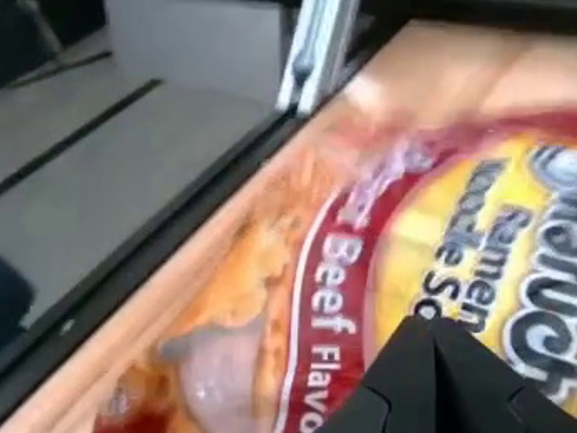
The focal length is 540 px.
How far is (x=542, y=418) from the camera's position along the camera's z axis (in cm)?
6.0

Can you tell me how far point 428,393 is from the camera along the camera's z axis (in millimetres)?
69

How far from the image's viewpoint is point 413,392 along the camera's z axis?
70mm

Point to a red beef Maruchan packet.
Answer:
(465,263)

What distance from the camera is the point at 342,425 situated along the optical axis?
6.3 centimetres

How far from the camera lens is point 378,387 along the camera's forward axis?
7.2cm

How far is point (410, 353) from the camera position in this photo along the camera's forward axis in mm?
84
